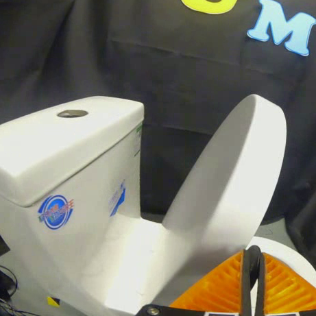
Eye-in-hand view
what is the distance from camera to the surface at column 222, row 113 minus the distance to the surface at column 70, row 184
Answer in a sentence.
The extra depth of the surface at column 222, row 113 over the surface at column 70, row 184 is 74.0 cm.
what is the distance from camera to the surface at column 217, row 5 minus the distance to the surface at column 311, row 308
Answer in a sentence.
The extra depth of the surface at column 217, row 5 over the surface at column 311, row 308 is 77.0 cm.
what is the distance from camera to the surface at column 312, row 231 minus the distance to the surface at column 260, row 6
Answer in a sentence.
The extra depth of the surface at column 312, row 231 over the surface at column 260, row 6 is 12.7 cm.
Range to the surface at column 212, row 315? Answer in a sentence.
The distance between the lens and the surface at column 212, row 315 is 6.7 cm.
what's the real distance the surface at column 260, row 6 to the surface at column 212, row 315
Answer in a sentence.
The Euclidean distance from the surface at column 260, row 6 to the surface at column 212, row 315 measures 128.8 cm.
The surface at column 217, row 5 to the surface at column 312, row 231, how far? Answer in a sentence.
The distance of the surface at column 217, row 5 from the surface at column 312, row 231 is about 145.9 cm.
